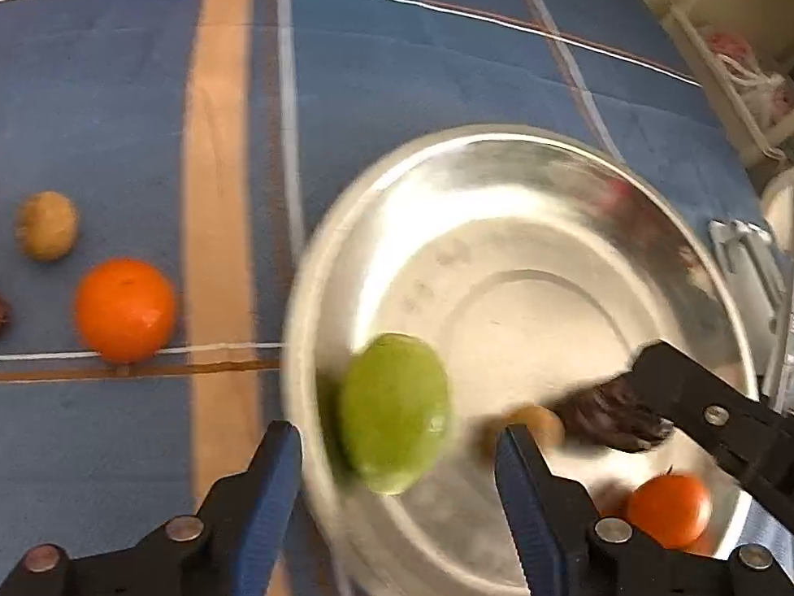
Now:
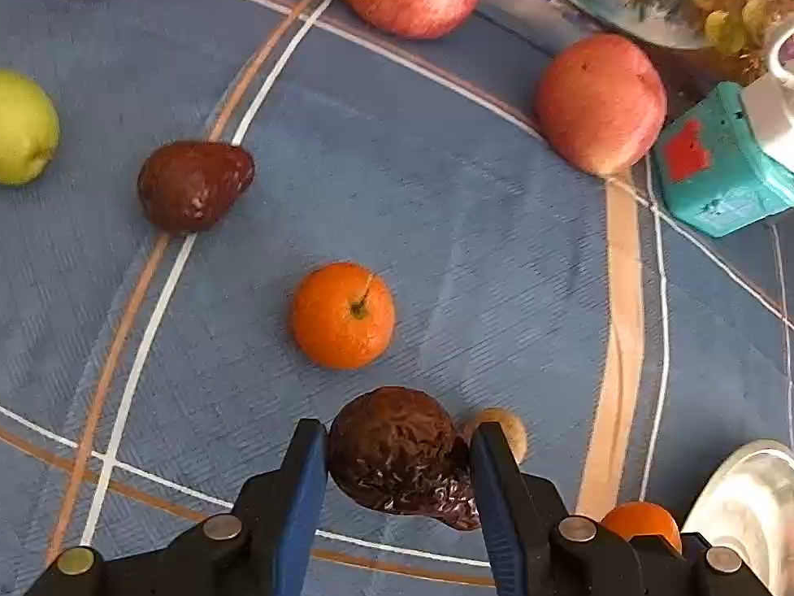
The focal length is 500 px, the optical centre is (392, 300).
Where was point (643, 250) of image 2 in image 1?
[255, 16]
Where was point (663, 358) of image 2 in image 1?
[282, 90]
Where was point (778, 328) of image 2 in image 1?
[540, 44]
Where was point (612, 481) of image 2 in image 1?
[233, 230]
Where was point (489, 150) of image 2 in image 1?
[65, 17]
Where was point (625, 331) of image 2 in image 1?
[217, 84]
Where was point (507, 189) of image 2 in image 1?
[73, 34]
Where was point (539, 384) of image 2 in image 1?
[106, 164]
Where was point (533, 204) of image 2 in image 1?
[105, 33]
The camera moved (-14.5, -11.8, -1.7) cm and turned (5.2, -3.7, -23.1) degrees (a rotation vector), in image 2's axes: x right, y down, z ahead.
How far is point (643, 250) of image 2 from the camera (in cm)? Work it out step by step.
Same point in image 1: (255, 16)
Lens distortion: too large to triangulate
Estimated depth ≈ 26.6 cm
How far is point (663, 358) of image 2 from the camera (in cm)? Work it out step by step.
Same point in image 1: (282, 90)
Lens distortion: too large to triangulate
Estimated depth ≈ 24.4 cm
